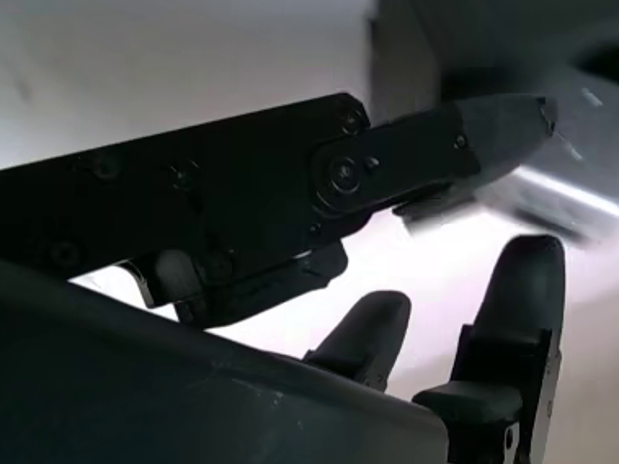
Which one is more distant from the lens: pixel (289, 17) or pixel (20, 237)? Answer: Pixel (289, 17).
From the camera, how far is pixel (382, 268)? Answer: 37.0 cm.
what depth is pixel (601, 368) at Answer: 96.6 cm.
